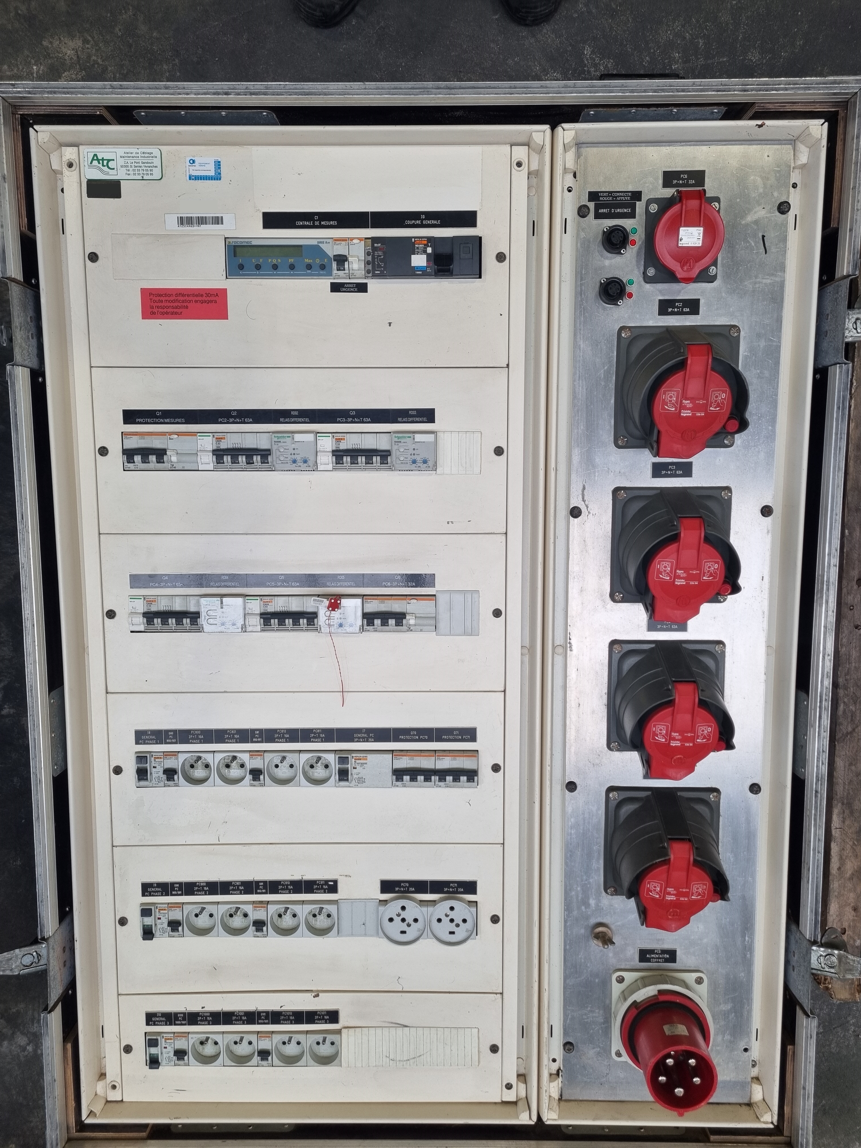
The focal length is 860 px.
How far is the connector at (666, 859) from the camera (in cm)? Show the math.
Endpoints: (667, 788), (667, 931)
True size ≈ 17.6 cm
Size in the image = 931 - 788 = 143 px
Distance = focal length · true size / size in the image = 860 · 17.6 / 143 = 105.8 cm
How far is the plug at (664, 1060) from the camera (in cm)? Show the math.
Endpoints: (650, 996), (697, 1108)
True size ≈ 15.0 cm
Size in the image = √((697 - 650)² + (1108 - 996)²) = 121 px
Distance = focal length · true size / size in the image = 860 · 15.0 / 121 = 106.6 cm
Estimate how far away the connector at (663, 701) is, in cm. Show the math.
Endpoints: (671, 641), (671, 779)
True size ≈ 16.8 cm
Size in the image = 779 - 641 = 138 px
Distance = focal length · true size / size in the image = 860 · 16.8 / 138 = 104.7 cm
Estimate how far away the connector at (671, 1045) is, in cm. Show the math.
Endpoints: (635, 980), (707, 1103)
True size ≈ 17.6 cm
Size in the image = √((707 - 635)² + (1103 - 980)²) = 143 px
Distance = focal length · true size / size in the image = 860 · 17.6 / 143 = 105.8 cm
